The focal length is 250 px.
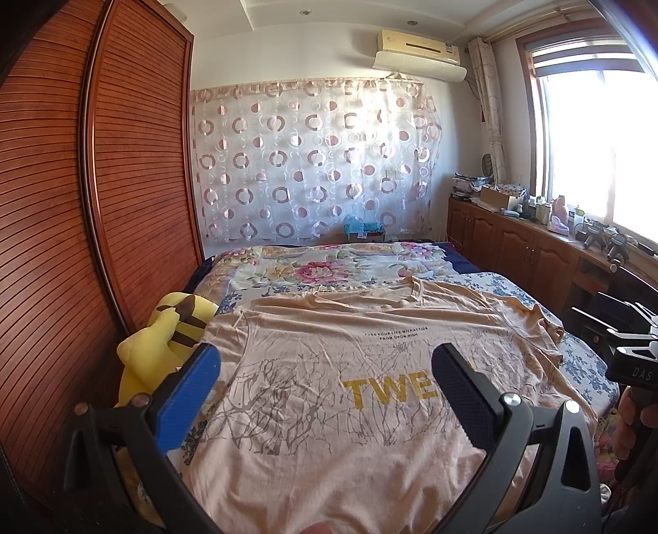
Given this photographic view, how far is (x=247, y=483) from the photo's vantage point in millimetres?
165

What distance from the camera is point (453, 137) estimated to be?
1938 millimetres

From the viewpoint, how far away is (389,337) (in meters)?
0.374

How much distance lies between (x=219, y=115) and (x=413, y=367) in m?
2.276

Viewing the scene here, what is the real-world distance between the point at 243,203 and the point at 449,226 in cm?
194.5

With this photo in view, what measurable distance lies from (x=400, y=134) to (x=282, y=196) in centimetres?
117.5

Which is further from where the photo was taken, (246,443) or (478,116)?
(478,116)

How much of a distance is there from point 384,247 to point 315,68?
1.660 metres

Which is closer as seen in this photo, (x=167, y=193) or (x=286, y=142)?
(x=167, y=193)

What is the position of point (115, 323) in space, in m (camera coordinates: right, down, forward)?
(-0.671, 0.161, 0.584)

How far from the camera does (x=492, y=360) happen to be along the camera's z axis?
0.294 m

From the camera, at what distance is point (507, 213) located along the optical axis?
4.819ft

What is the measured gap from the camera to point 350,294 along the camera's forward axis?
48.6 cm

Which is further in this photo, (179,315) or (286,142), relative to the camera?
(286,142)

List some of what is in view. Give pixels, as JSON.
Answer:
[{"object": "bed", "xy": [584, 366]}]

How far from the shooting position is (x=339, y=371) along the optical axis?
31.3 centimetres

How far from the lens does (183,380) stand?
0.074 meters

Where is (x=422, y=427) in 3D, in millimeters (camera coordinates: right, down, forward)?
(103, 166, 221)
